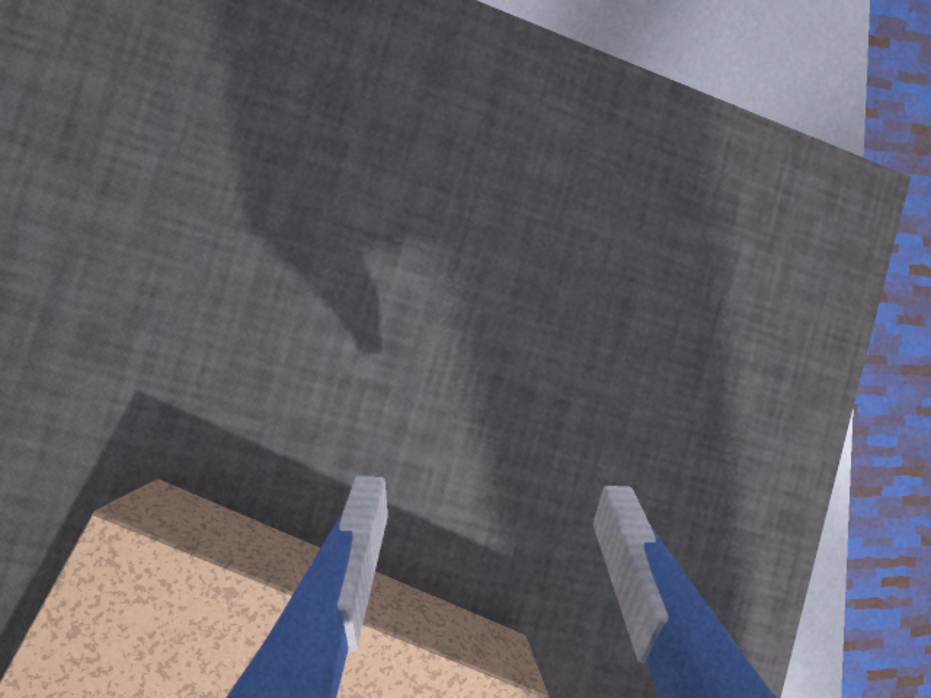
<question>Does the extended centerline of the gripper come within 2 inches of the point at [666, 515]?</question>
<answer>no</answer>
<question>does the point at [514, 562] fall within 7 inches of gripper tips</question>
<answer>yes</answer>
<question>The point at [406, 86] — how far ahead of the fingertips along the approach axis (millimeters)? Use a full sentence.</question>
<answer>In the gripper's forward direction, the gap from the tips to the point at [406, 86] measures 110 millimeters.</answer>
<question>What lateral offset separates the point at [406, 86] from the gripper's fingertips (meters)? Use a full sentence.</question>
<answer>The lateral shift required before the jaws line up with the point at [406, 86] is 0.034 meters left.</answer>
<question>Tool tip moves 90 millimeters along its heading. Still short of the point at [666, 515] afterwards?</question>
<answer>no</answer>
